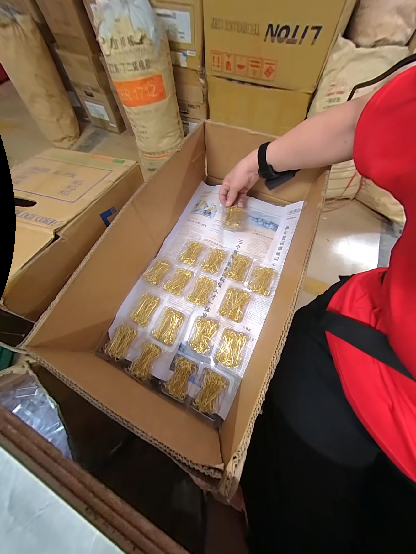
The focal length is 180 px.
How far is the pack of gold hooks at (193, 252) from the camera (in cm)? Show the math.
Endpoints: (197, 241), (185, 264)
True span ≈ 6.9 cm
Span in the image = sqrt((197 - 185)^2 + (264 - 241)^2) = 26 px
Distance = focal length * true span / span in the image = 180 * 6.9 / 26 = 47.8 cm
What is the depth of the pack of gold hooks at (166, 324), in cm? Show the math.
Endpoints: (175, 309), (160, 342)
True span ≈ 8.0 cm
Span in the image = sqrt((175 - 160)^2 + (342 - 309)^2) = 36 px
Distance = focal length * true span / span in the image = 180 * 8.0 / 36 = 40.0 cm
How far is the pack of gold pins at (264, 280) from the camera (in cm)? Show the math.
Endpoints: (268, 266), (257, 293)
True span ≈ 7.0 cm
Span in the image = sqrt((268 - 257)^2 + (293 - 266)^2) = 29 px
Distance = focal length * true span / span in the image = 180 * 7.0 / 29 = 43.4 cm
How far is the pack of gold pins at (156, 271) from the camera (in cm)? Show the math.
Endpoints: (164, 260), (149, 283)
True span ≈ 7.2 cm
Span in the image = sqrt((164 - 149)^2 + (283 - 260)^2) = 27 px
Distance = focal length * true span / span in the image = 180 * 7.2 / 27 = 48.0 cm
